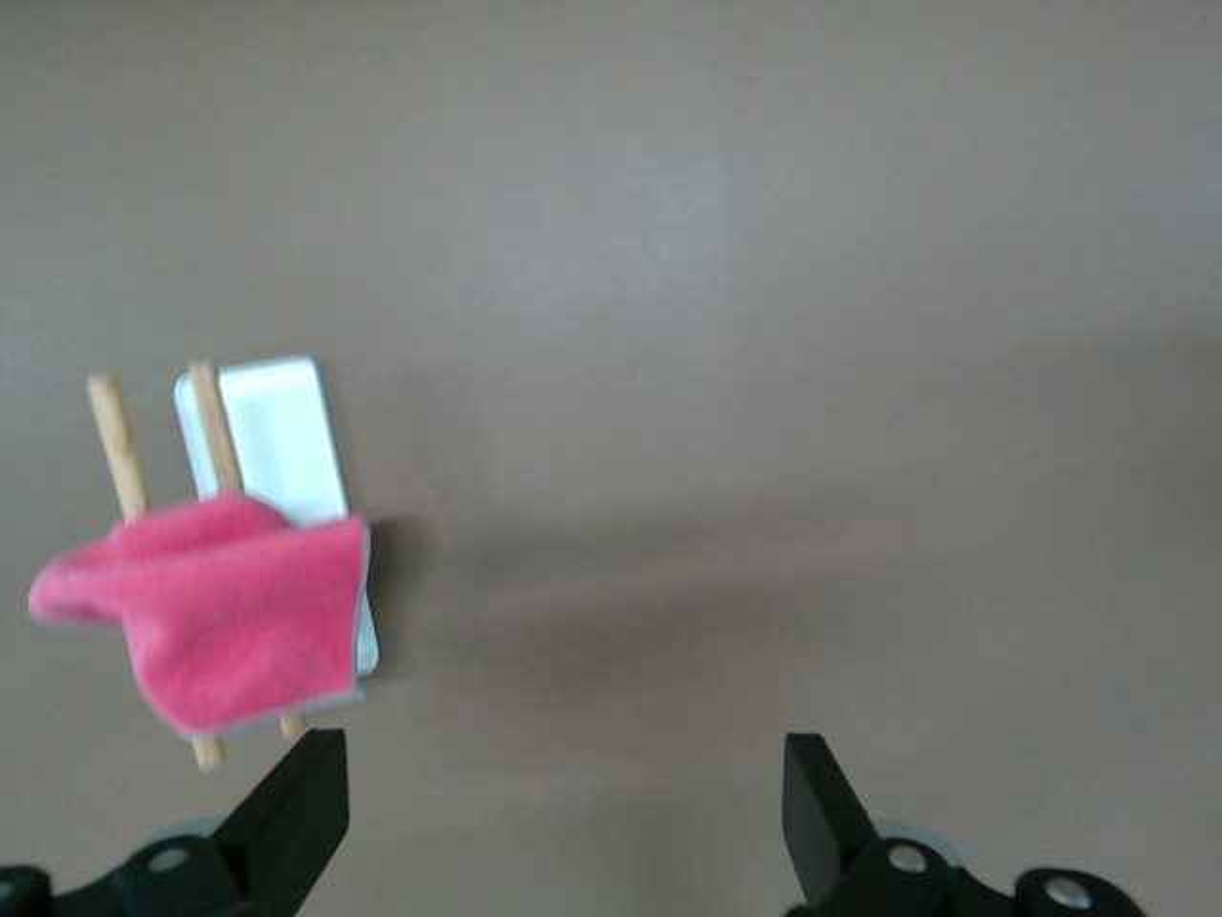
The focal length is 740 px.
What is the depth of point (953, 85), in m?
0.500
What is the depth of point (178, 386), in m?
0.543
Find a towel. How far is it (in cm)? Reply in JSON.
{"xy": [235, 602], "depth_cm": 43.8}
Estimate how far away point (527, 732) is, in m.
0.577
